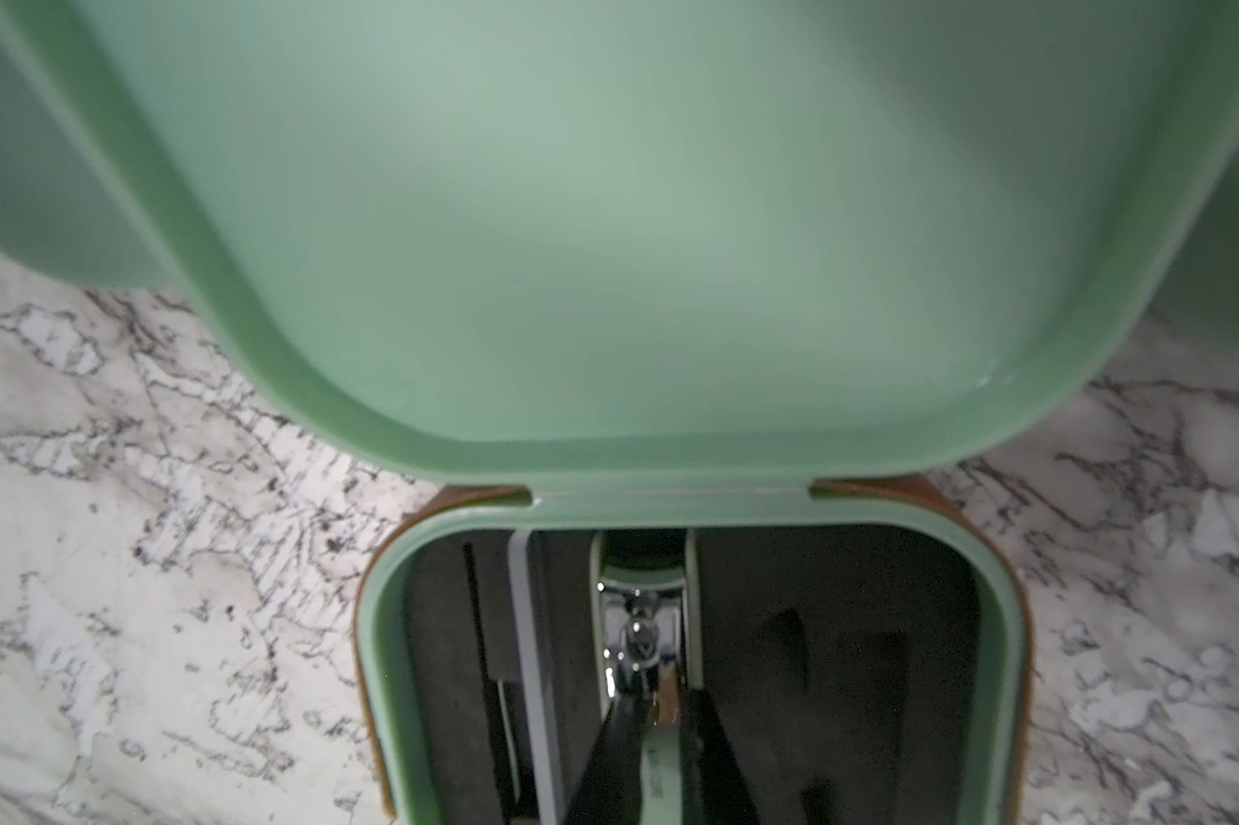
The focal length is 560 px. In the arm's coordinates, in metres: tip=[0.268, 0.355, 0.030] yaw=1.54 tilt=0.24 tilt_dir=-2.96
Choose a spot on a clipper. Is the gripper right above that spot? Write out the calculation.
Clipper: at (642, 636)
Spot straight below the gripper: (667, 726)
Gap right in the picture ≈ -0.003 m
Gap up in the picture ≈ 0.016 m
Picture right, in the arm's axes = (cos(yaw), sin(yaw)) = (cos(1.54), sin(1.54)) = (0.031, 1.000)
Picture up, in the arm's axes = (-sin(yaw), cos(yaw)) = (-1.000, 0.031)
Move = gap right × picture right + gap up × picture up = -0.003 × (0.031, 1.000) + 0.016 × (-1.000, 0.031) = (-0.016, -0.003) m
New position = tip + move = (0.268, 0.355) + (-0.016, -0.003) = (0.252, 0.352) m
Distance to move = √((-0.016)² + (-0.003)²) = 0.016 m
Lined up (within 0.02 m)? 0.016 < 0.02, so yes
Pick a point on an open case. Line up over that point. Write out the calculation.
Open case: at (392, 662)
Spot straight below the gripper: (667, 726)
Gap right in the picture ≈ -0.047 m
Gap up in the picture ≈ 0.009 m
Picture right, in the arm's axes = (cos(yaw), sin(yaw)) = (cos(1.54), sin(1.54)) = (0.031, 1.000)
Picture up, in the arm's axes = (-sin(yaw), cos(yaw)) = (-1.000, 0.031)
Move = gap right × picture right + gap up × picture up = -0.047 × (0.031, 1.000) + 0.009 × (-1.000, 0.031) = (-0.010, -0.047) m
New position = tip + move = (0.268, 0.355) + (-0.010, -0.047) = (0.258, 0.308) m
Distance to move = √((-0.010)² + (-0.047)²) = 0.048 m
Lined up before the move (within 0.02 m)? 0.048 ≥ 0.02, so no
